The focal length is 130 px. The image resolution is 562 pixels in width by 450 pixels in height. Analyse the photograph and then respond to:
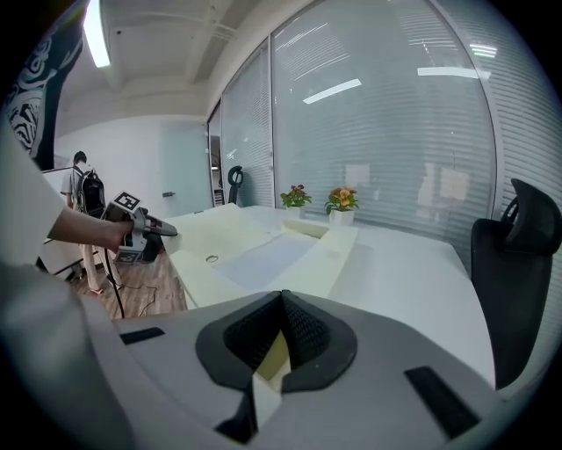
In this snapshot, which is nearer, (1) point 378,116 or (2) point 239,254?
(2) point 239,254

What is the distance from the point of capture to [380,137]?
378 millimetres

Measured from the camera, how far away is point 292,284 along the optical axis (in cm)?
13.7

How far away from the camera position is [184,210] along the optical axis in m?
2.07

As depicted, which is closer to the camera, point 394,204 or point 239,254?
point 239,254

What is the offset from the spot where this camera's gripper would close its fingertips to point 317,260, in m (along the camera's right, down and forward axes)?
(0.055, -0.003, 0.067)

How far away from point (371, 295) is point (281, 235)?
0.894 feet

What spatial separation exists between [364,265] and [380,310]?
0.363 feet

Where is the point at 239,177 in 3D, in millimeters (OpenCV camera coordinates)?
(-403, -439, 1167)

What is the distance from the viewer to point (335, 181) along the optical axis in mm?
566

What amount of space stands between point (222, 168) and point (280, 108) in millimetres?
1189

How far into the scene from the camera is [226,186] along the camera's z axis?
63.23 inches

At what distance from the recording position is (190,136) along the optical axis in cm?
185.5

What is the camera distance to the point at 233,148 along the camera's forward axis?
1.28 metres

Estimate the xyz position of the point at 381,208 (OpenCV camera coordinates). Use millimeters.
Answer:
(385, -60, 444)

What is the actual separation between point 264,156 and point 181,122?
2.29m

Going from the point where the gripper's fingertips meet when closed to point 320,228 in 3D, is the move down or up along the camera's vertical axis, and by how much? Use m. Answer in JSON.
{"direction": "up", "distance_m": 0.040}

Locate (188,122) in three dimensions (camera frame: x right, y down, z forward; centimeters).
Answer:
(-171.8, -185.3, 176.0)

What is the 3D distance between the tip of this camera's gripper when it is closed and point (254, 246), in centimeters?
23.7

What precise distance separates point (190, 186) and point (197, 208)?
16.58 inches

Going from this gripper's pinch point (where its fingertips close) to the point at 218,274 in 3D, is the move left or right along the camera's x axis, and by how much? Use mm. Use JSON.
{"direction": "left", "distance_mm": 70}

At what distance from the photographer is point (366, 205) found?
0.49 m

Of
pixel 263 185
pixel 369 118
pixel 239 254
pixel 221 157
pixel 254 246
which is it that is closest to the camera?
pixel 239 254

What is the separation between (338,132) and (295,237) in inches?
20.01

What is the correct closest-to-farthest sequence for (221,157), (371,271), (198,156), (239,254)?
1. (371,271)
2. (239,254)
3. (221,157)
4. (198,156)

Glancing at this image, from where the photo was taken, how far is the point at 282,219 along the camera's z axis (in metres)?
0.61

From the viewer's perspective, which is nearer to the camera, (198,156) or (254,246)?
(254,246)
